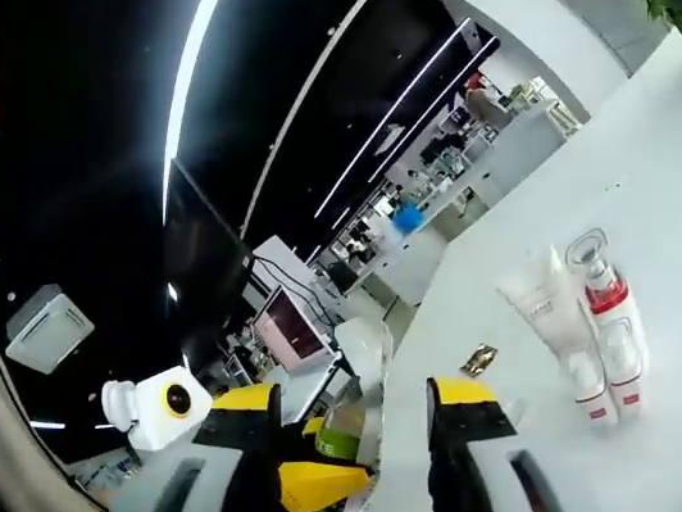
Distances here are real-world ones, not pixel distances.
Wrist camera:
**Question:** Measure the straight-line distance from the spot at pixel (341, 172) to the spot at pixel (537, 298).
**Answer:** Close to 471.7cm.

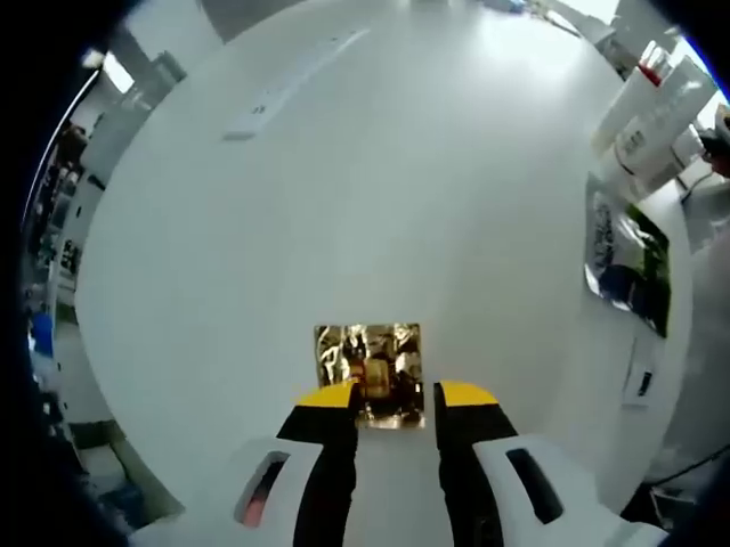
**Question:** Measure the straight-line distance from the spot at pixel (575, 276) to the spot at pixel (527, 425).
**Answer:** Close to 10.8cm.

